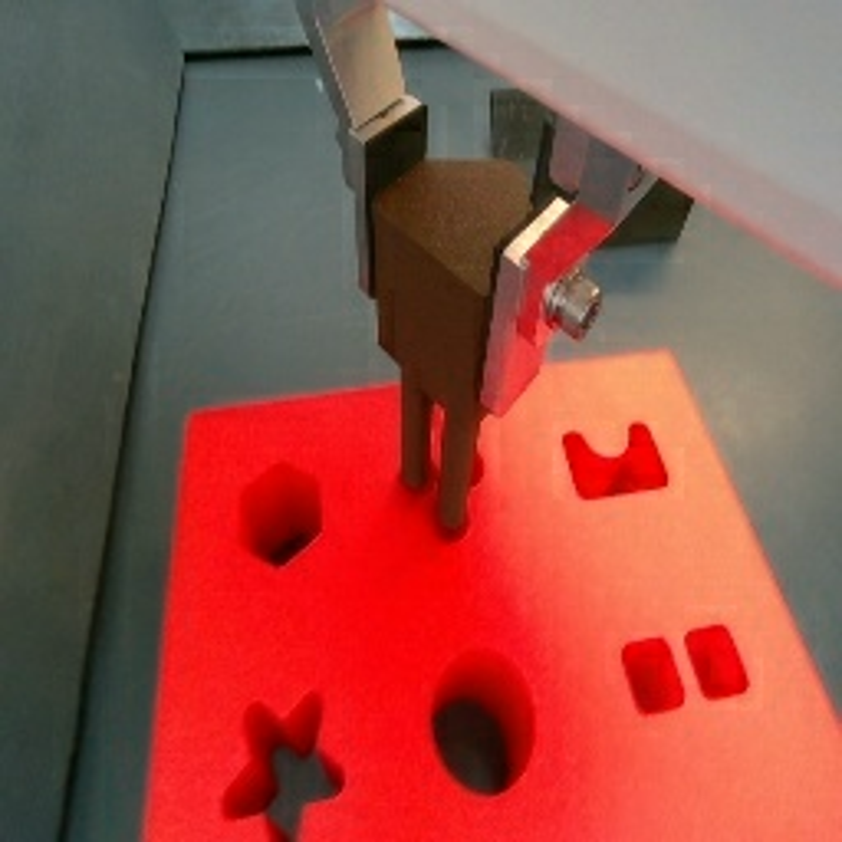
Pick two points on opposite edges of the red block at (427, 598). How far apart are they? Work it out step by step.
Real size ≈ 23.1 cm
Edges: (169, 598), (781, 598)
Size in pixels = 781 − 169 = 612 px
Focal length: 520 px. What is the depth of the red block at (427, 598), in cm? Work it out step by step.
Distance from the camera = focal length × real size ÷ size in pixels = 520 × 23.1 ÷ 612 = 19.6 cm
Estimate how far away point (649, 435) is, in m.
0.231
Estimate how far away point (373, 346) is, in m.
0.315
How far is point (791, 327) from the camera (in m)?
0.336
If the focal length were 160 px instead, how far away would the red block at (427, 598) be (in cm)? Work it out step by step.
Distance from the camera = focal length × real size ÷ size in pixels = 160 × 23.1 ÷ 612 = 6.0 cm
